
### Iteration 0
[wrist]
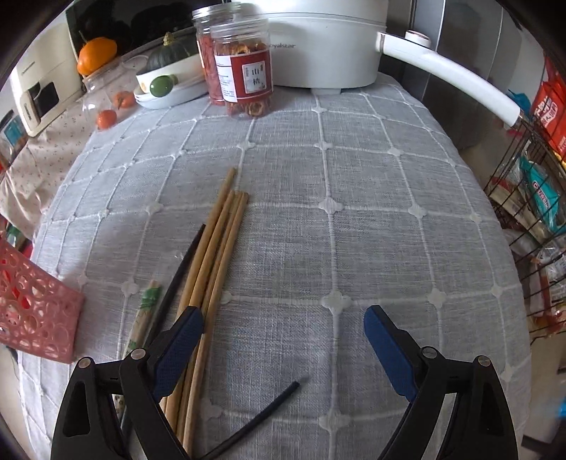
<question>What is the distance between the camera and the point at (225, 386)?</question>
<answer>10.2 cm</answer>

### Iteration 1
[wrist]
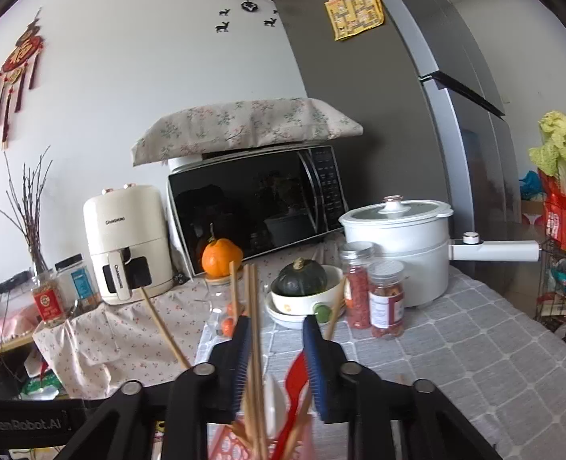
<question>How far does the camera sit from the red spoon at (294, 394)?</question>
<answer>14.2 cm</answer>
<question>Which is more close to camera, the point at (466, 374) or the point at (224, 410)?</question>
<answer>the point at (224, 410)</answer>
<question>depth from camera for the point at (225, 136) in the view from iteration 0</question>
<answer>19.7 cm</answer>
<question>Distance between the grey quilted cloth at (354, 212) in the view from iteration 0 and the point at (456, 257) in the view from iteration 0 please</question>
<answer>8.9 cm</answer>

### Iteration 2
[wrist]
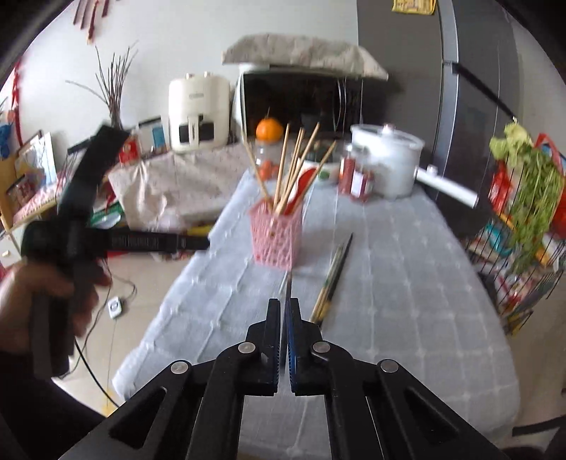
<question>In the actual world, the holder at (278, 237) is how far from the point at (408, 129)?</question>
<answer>76.6 cm</answer>
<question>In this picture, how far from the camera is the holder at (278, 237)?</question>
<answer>33.7 cm</answer>

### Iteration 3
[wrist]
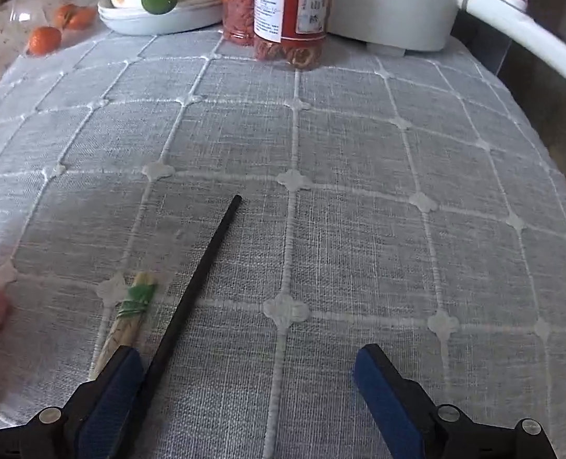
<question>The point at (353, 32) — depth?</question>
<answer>25.6 cm</answer>
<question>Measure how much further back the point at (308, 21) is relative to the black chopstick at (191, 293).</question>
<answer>7.6 cm</answer>
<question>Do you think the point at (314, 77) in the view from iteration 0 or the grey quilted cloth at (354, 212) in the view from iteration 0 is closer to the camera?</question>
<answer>the grey quilted cloth at (354, 212) in the view from iteration 0</answer>
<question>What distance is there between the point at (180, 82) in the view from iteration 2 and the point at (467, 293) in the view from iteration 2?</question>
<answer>98.3 cm</answer>
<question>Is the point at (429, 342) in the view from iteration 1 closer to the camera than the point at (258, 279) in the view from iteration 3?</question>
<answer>no</answer>
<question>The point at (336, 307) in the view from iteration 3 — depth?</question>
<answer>12.7 cm</answer>
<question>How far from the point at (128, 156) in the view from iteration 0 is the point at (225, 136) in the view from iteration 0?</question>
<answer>13.3 cm</answer>
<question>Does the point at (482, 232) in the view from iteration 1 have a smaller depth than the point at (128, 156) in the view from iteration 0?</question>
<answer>no</answer>
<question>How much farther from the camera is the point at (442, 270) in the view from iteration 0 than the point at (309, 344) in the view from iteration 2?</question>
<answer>4.2 cm</answer>
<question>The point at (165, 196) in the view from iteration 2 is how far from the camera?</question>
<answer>70.9 cm</answer>
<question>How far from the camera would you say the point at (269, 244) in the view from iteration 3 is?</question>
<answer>14.1 cm</answer>
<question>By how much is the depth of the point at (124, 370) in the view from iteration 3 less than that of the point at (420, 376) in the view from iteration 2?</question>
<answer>11.5 cm</answer>
